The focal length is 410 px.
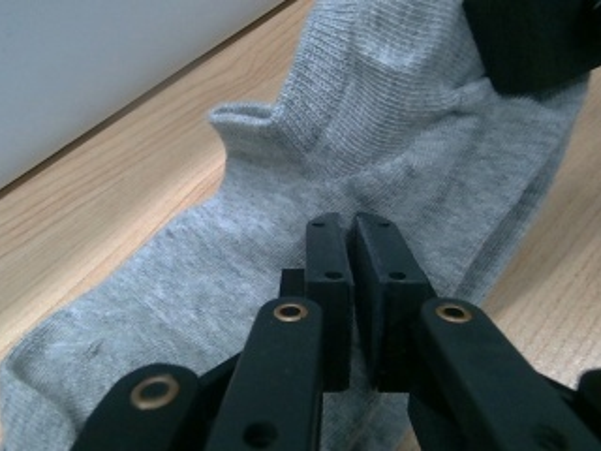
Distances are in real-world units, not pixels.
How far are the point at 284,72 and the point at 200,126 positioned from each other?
1.65 inches

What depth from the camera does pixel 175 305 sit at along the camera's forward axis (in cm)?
9.8

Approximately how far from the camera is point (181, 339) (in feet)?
0.306

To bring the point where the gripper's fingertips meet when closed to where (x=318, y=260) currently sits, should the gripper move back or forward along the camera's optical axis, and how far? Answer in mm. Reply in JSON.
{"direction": "back", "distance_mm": 36}

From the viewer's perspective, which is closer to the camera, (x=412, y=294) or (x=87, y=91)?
(x=412, y=294)

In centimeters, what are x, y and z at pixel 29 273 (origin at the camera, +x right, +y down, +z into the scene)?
(-8.3, 1.5, 12.6)

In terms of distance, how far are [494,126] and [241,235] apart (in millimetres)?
64

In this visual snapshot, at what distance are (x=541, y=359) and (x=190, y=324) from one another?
8.5 cm

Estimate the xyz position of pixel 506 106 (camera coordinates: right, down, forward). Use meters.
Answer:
(0.042, -0.024, 0.082)

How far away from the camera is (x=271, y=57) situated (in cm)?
17.2

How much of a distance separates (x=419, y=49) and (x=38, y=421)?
10.7 centimetres

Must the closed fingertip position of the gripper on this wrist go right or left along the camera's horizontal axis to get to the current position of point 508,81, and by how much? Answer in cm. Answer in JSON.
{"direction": "right", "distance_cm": 2.9}

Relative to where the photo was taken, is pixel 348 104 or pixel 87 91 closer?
pixel 348 104

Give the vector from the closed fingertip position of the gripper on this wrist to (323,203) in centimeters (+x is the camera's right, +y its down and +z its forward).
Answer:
(-0.6, -1.3, -1.3)

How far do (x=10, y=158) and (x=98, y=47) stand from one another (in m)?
0.047

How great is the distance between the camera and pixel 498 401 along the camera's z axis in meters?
0.046

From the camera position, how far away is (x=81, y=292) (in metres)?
0.120

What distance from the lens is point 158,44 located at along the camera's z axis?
0.152m

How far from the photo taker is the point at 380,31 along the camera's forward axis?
0.081 m

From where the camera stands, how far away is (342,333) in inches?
2.81

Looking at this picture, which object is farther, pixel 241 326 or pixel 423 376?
pixel 241 326

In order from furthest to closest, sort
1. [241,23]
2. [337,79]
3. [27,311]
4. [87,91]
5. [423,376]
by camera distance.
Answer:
[241,23] → [87,91] → [27,311] → [337,79] → [423,376]

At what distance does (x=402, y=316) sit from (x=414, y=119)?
0.041 meters

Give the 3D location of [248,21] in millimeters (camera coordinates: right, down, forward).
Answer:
(-22, -89, 178)

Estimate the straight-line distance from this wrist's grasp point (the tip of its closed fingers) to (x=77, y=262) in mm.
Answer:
82

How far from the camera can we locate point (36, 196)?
14.3 centimetres

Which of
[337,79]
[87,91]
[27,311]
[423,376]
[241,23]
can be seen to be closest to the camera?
[423,376]
